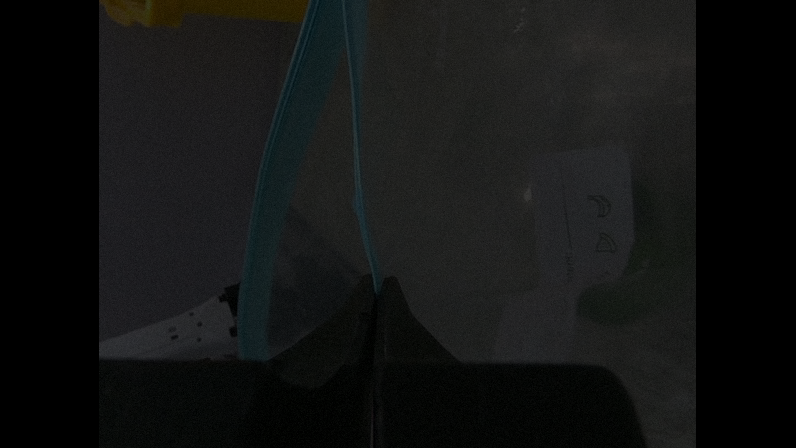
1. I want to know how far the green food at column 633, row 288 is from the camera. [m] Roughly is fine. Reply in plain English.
I'd say 0.30 m.
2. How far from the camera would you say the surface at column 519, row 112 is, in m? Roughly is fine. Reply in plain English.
That's 0.36 m.
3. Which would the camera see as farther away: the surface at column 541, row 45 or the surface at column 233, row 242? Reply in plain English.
The more distant is the surface at column 233, row 242.
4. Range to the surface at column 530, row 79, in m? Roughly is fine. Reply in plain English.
Estimated at 0.35 m.
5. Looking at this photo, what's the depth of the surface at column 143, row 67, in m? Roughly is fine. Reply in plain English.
That's 0.61 m.
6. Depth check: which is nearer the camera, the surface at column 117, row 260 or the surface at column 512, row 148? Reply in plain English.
The nearer one is the surface at column 512, row 148.
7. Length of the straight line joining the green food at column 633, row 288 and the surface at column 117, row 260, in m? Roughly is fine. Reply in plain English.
roughly 0.75 m
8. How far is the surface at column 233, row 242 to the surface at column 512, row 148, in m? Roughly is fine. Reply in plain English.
Around 0.63 m.
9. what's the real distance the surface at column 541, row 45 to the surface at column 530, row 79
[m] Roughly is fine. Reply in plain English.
0.03 m
